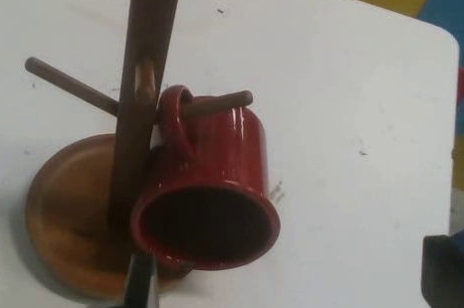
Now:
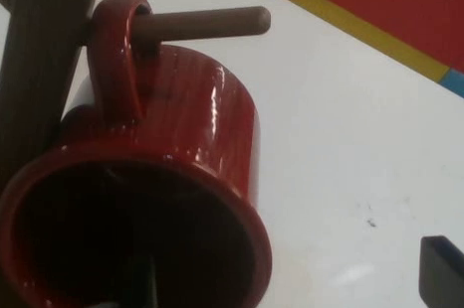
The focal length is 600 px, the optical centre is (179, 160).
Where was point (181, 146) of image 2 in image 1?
[218, 171]
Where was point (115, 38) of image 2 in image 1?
[172, 120]
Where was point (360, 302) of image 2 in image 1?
[357, 212]
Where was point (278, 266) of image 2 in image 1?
[298, 199]
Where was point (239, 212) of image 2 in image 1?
[255, 198]
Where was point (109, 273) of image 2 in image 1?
[191, 231]
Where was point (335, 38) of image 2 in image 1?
[324, 0]
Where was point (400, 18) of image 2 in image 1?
out of view
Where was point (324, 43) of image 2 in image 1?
[315, 8]
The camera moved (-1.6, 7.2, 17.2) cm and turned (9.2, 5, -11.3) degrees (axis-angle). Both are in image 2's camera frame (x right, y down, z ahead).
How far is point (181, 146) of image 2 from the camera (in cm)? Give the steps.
Same point in image 1: (218, 171)
Lens distortion: small
Corrected for the turn = (218, 171) rotated by (-9.2, -5, 11.3) degrees = (153, 270)
Disparity in y = 270 - 146 = 124 px
Pixels from centre = 270 - 160 = 110 px
Depth = (focal length × move down - pixels from centre × move ahead) / disparity = (600 × 7.2 - 110 × 17.2) / 124 = (4320 - 1892) / 124 = 2428 / 124 = 19.6 cm
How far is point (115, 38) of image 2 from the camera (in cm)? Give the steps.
Same point in image 1: (172, 120)
Lens distortion: small
Corrected for the turn = (172, 120) rotated by (-9.2, -5, 11.3) degrees = (118, 210)
Disparity in y = 210 - 38 = 172 px
Pixels from centre = 210 - 160 = 50 px
Depth = (focal length × move down - pixels from centre × move ahead) / disparity = (600 × 7.2 - 50 × 17.2) / 172 = (4320 - 860) / 172 = 3460 / 172 = 20.1 cm
